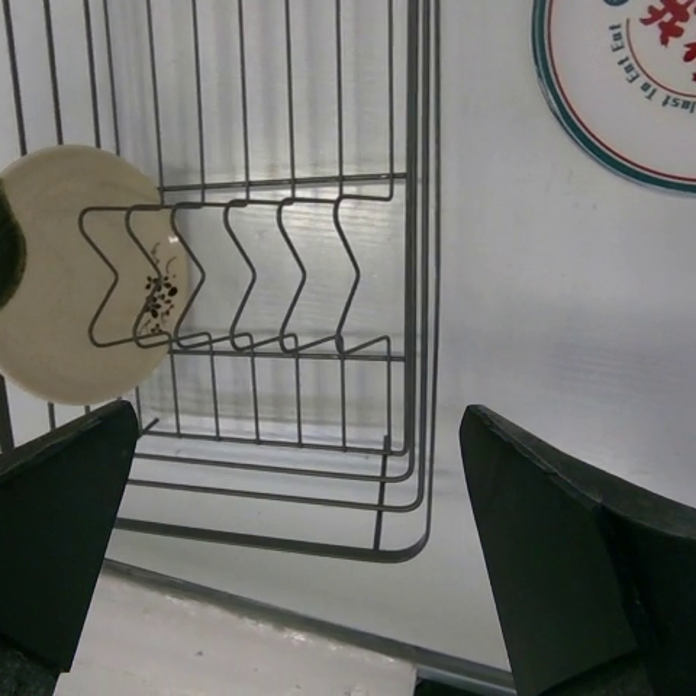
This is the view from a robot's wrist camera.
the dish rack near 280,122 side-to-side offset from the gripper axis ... left: 1.9 cm
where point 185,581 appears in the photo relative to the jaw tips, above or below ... below
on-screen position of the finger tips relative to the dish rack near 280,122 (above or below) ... below
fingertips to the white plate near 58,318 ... 25.0 cm
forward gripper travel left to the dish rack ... 25.8 cm
